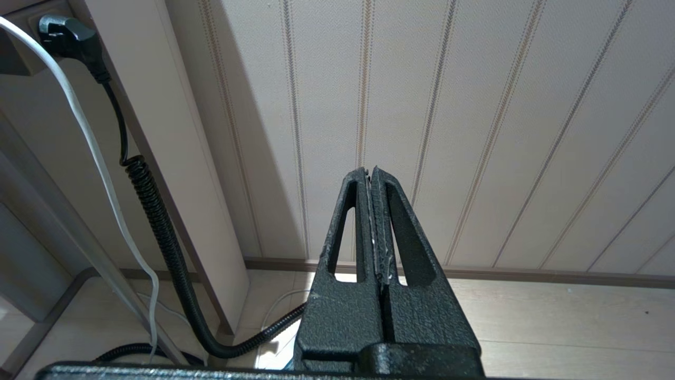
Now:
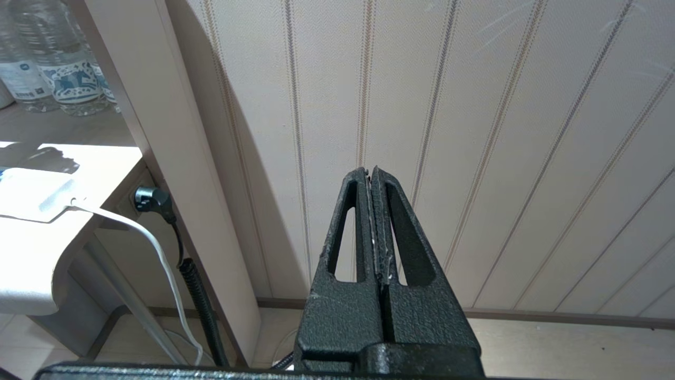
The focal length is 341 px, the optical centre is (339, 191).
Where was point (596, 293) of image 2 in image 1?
[640, 245]
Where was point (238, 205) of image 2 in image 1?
[216, 127]
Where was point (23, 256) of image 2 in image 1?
out of view
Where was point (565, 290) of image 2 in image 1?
[603, 242]
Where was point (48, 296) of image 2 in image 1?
out of view
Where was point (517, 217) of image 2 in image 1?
[554, 138]
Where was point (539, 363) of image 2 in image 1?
[573, 328]
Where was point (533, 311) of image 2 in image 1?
[563, 271]
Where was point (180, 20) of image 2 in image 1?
out of view
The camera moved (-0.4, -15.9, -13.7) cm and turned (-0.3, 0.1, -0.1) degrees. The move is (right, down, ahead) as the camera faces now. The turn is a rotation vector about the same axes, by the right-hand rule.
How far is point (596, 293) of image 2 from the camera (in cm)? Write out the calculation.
Same point in image 1: (640, 245)
Lens distortion: small
Corrected for the turn = (640, 245) rotated by (0.3, -0.1, 0.1) degrees = (639, 244)
Parallax in y = 244 - 293 = -49 px
Pixels from centre = 244 - 191 = 53 px
Depth = (focal length * move down - pixels from centre * move ahead) / parallax = (341 * (-15.9) - 53 * (-13.7)) / (-49) = (-5421.9 - (-726.1)) / (-49) = -4695.8 / (-49) = 95.8 cm
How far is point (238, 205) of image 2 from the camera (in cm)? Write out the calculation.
Same point in image 1: (216, 127)
Lens distortion: small
Corrected for the turn = (216, 127) rotated by (0.3, -0.1, 0.1) degrees = (215, 125)
Parallax in y = 125 - 205 = -80 px
Pixels from centre = 125 - 191 = -66 px
Depth = (focal length * move down - pixels from centre * move ahead) / parallax = (341 * (-15.9) - (-66) * (-13.7)) / (-80) = (-5421.9 - 904.2) / (-80) = -6326.1 / (-80) = 79.1 cm
